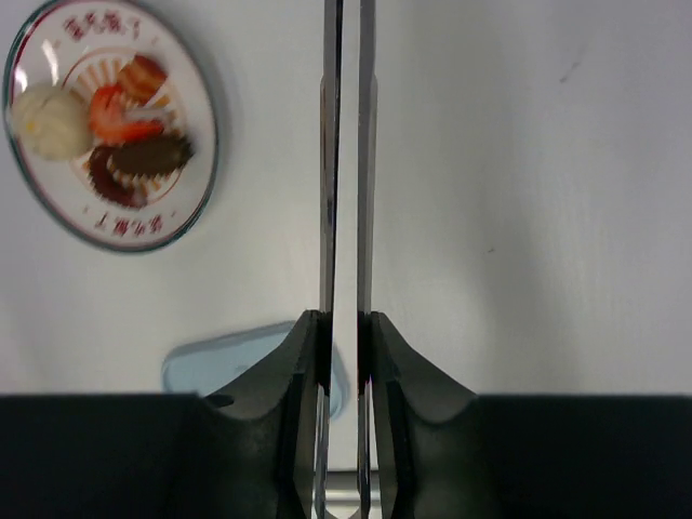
| axial distance tip to the food near <49, 119> | 21.4 cm |
| side shift to align with the plate near <72, 45> | left 21.7 cm |
| the food near <49, 119> L/R | left |
